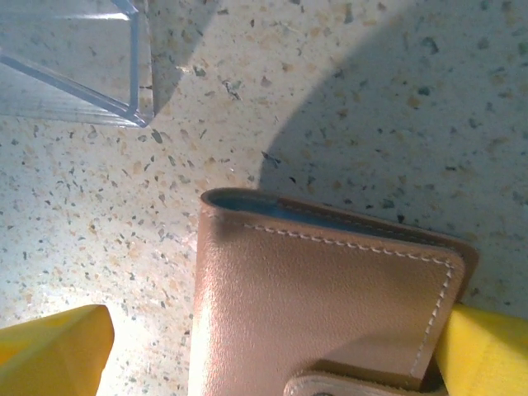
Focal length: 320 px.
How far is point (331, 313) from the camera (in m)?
0.087
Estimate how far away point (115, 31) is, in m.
0.101
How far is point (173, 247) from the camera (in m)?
0.122
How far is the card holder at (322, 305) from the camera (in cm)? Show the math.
Actual size ~ 7.0 cm
Edge pixels: (196, 290), (452, 307)
Size in the image = sqrt((452 - 196)**2 + (307 - 290)**2) = 257 px
Depth = focal length * actual size / size in the image = 320 * 7.0 / 257 = 8.7 cm
